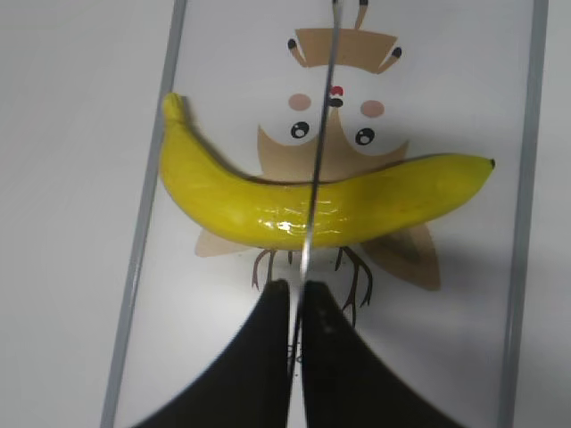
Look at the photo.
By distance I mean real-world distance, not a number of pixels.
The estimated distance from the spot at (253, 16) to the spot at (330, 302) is 0.219 meters.
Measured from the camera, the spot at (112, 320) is 0.269 meters away.
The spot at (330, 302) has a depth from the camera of 0.105 meters.
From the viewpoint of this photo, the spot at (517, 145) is 0.248 meters away.
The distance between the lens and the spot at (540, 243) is 0.246 meters.
